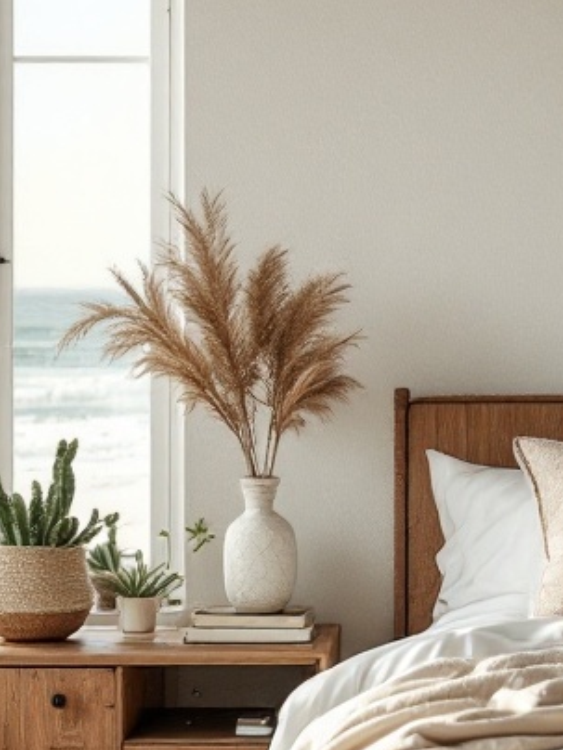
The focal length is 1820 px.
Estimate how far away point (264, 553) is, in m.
4.023
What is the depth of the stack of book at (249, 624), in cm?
396.5
